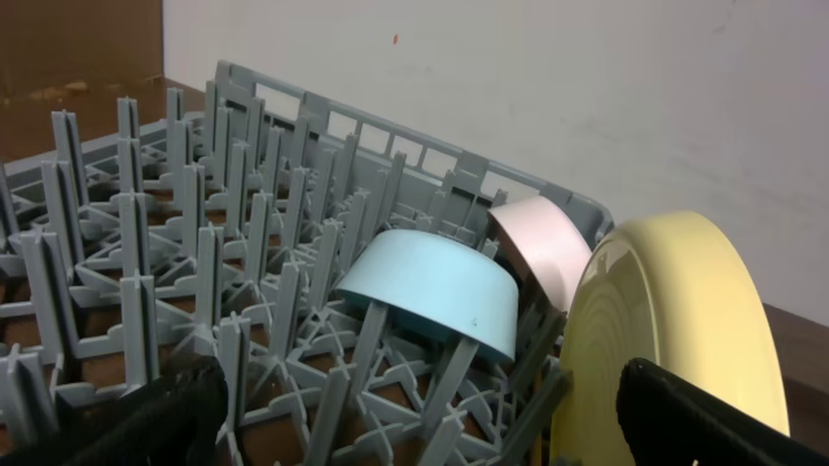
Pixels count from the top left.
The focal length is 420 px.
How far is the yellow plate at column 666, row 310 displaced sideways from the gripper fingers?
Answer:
7.8 centimeters to the right
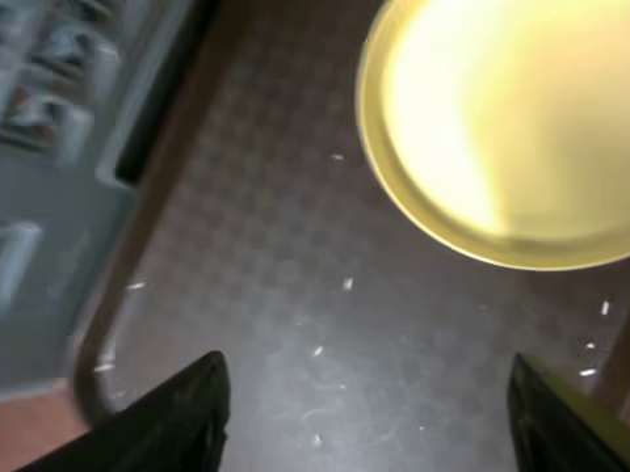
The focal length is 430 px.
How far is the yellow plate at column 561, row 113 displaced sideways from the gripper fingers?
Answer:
10.0 centimeters to the right
